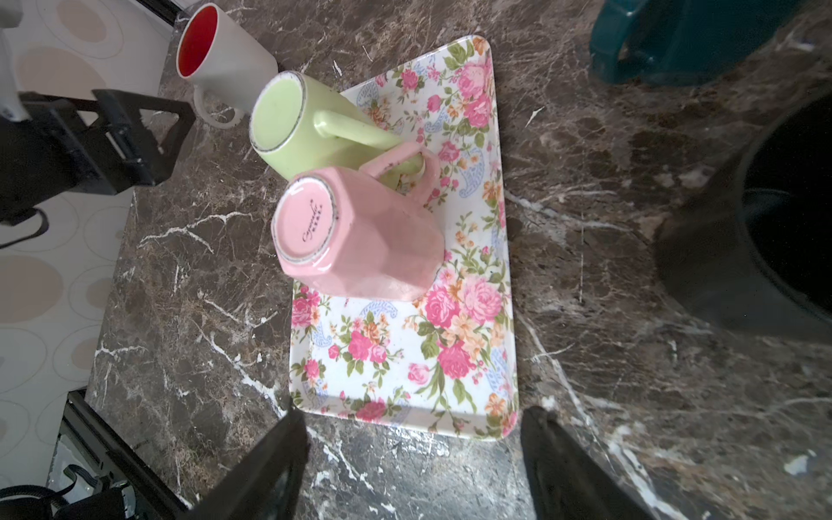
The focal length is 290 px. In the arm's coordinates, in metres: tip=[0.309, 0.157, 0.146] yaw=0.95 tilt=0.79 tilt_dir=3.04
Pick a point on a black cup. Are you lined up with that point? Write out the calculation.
Black cup: at (743, 244)
Where the gripper would land if it went straight down: (498, 369)
Offset right in the picture ≈ 0.100 m
Offset up in the picture ≈ 0.054 m
Picture right, in the arm's axes = (cos(yaw), sin(yaw)) = (cos(0.95), sin(0.95)) = (0.582, 0.813)
Picture up, in the arm's axes = (-sin(yaw), cos(yaw)) = (-0.813, 0.582)
Move = offset right × picture right + offset up × picture up = 0.100 × (0.582, 0.813) + 0.054 × (-0.813, 0.582) = (0.014, 0.113) m
New position = tip + move = (0.309, 0.157) + (0.014, 0.113) = (0.323, 0.270) m
Length of the move = √(0.014² + 0.113²) = 0.114 m
Lined up (within 0.02 m)? 0.114 ≥ 0.02, so no
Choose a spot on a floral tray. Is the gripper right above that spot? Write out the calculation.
Floral tray: at (414, 365)
Where the gripper would land if it went straight down: (498, 369)
Offset right in the picture ≈ -0.068 m
Offset up in the picture ≈ -0.002 m
Picture right, in the arm's axes = (cos(yaw), sin(yaw)) = (cos(0.95), sin(0.95)) = (0.582, 0.813)
Picture up, in the arm's axes = (-sin(yaw), cos(yaw)) = (-0.813, 0.582)
Move = offset right × picture right + offset up × picture up = -0.068 × (0.582, 0.813) + (-0.002) × (-0.813, 0.582) = (-0.038, -0.056) m
New position = tip + move = (0.309, 0.157) + (-0.038, -0.056) = (0.271, 0.101) m
Length of the move = √((-0.038)² + (-0.056)²) = 0.068 m
Lined up (within 0.02 m)? 0.068 ≥ 0.02, so no
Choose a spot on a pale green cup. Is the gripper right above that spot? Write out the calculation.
Pale green cup: at (310, 131)
Where the gripper would land if it went straight down: (498, 369)
Offset right in the picture ≈ -0.094 m
Offset up in the picture ≈ 0.144 m
Picture right, in the arm's axes = (cos(yaw), sin(yaw)) = (cos(0.95), sin(0.95)) = (0.582, 0.813)
Picture up, in the arm's axes = (-sin(yaw), cos(yaw)) = (-0.813, 0.582)
Move = offset right × picture right + offset up × picture up = -0.094 × (0.582, 0.813) + 0.144 × (-0.813, 0.582) = (-0.172, 0.007) m
New position = tip + move = (0.309, 0.157) + (-0.172, 0.007) = (0.137, 0.164) m
Length of the move = √((-0.172)² + 0.007²) = 0.172 m
Lined up (within 0.02 m)? 0.172 ≥ 0.02, so no
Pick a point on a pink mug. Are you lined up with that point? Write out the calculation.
Pink mug: at (359, 241)
Where the gripper would land if it went straight down: (498, 369)
Offset right in the picture ≈ -0.049 m
Offset up in the picture ≈ 0.070 m
Picture right, in the arm's axes = (cos(yaw), sin(yaw)) = (cos(0.95), sin(0.95)) = (0.582, 0.813)
Picture up, in the arm's axes = (-sin(yaw), cos(yaw)) = (-0.813, 0.582)
Move = offset right × picture right + offset up × picture up = -0.049 × (0.582, 0.813) + 0.070 × (-0.813, 0.582) = (-0.085, 0.001) m
New position = tip + move = (0.309, 0.157) + (-0.085, 0.001) = (0.224, 0.158) m
Length of the move = √((-0.085)² + 0.001²) = 0.085 m
Lined up (within 0.02 m)? 0.085 ≥ 0.02, so no
